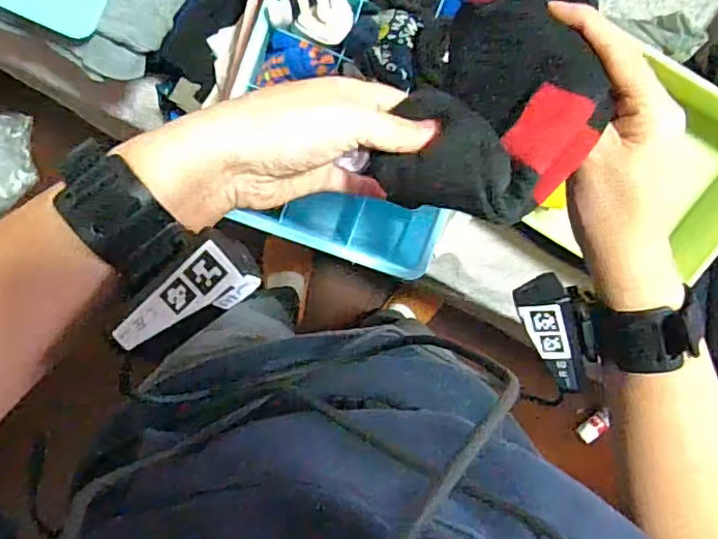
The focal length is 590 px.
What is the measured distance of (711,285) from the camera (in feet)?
2.560

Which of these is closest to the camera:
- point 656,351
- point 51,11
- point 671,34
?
point 656,351

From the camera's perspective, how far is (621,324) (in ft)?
1.044

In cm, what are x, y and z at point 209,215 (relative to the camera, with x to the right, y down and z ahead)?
(-7.3, -2.7, 29.5)

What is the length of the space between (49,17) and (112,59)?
67mm

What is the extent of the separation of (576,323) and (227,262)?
0.653 ft

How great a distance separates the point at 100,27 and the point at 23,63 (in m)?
0.253

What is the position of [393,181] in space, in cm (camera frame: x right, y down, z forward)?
(1.9, -4.8, 31.5)

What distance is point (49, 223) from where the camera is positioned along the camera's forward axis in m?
0.264

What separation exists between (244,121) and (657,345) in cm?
23.9

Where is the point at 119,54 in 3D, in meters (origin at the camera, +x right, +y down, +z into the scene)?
(-0.249, -0.225, 0.618)

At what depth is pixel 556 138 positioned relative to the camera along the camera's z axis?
0.927 ft

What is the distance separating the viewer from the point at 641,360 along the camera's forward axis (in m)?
0.319

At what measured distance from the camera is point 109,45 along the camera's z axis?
615mm

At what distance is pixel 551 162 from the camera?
286 millimetres

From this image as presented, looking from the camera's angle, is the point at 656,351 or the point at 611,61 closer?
the point at 611,61

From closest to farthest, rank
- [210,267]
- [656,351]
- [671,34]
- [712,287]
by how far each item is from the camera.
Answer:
1. [210,267]
2. [656,351]
3. [671,34]
4. [712,287]

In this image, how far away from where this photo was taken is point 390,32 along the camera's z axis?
55.9 cm

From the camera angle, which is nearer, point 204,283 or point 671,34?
point 204,283

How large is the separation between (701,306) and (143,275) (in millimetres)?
766

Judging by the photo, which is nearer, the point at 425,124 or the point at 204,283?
the point at 204,283

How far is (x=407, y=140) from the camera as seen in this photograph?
1.011 feet

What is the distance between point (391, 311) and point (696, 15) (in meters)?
0.792
